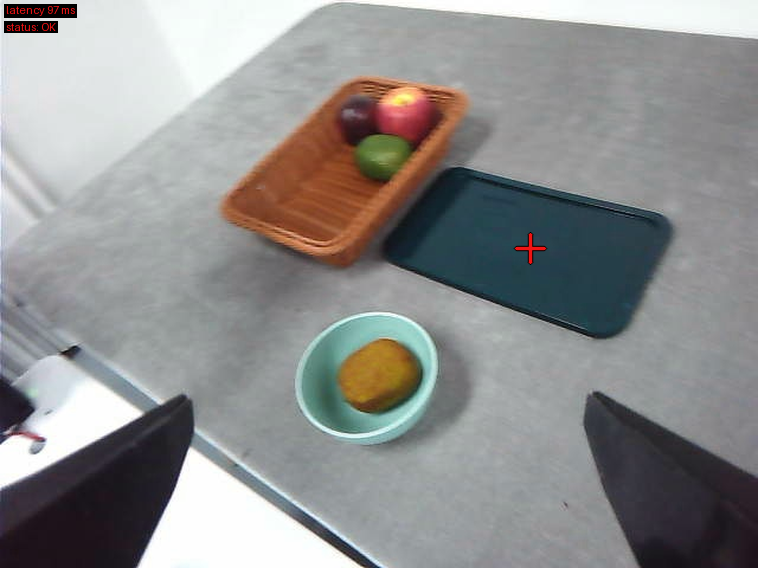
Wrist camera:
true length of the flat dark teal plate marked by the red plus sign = 269 millimeters
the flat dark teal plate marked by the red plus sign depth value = 559 millimeters
